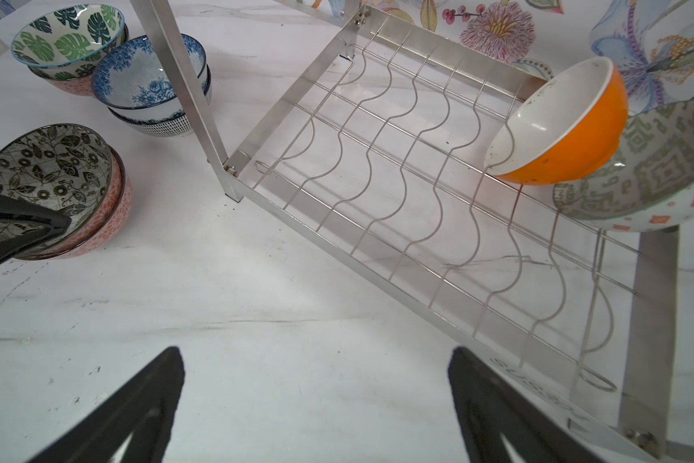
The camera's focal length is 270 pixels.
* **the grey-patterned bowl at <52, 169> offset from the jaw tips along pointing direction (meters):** 0.184
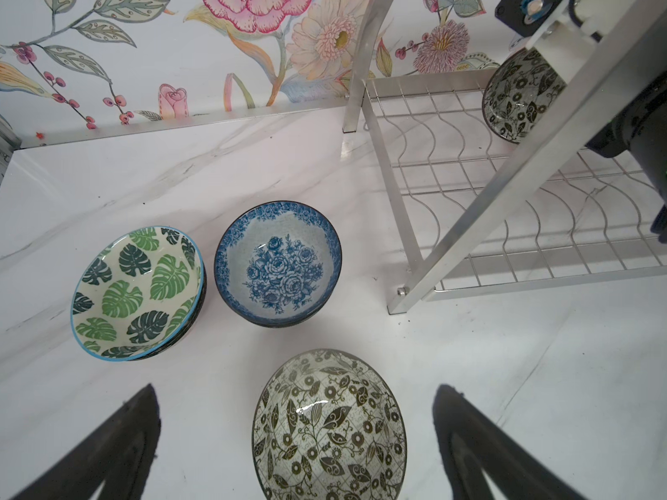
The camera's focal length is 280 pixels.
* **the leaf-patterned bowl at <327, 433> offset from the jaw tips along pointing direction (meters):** 0.083
